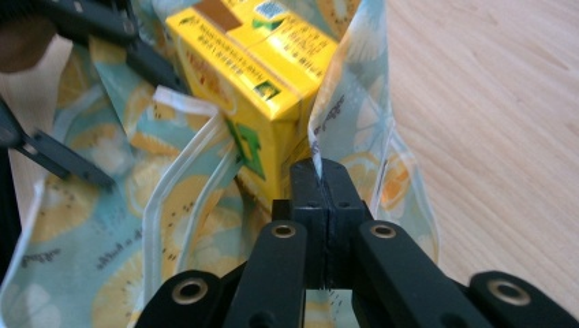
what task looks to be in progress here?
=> Putting a yellow carton into a pouch, or taking it out
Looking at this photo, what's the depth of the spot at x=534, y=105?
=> From the lens, the spot at x=534, y=105 is about 228 mm away.
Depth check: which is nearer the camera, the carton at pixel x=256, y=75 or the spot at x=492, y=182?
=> Of the carton at pixel x=256, y=75 and the spot at x=492, y=182, nearest the camera position is the carton at pixel x=256, y=75.
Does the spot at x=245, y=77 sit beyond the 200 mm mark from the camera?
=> nope
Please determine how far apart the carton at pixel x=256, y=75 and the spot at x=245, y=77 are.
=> Taking depth into account, the carton at pixel x=256, y=75 and the spot at x=245, y=77 are 4 mm apart.
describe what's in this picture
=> A black gripper pinches the edge of a light blue, citrus-print zip pouch with a yellow drink-style carton in its opening, over a light wood-grain surface.
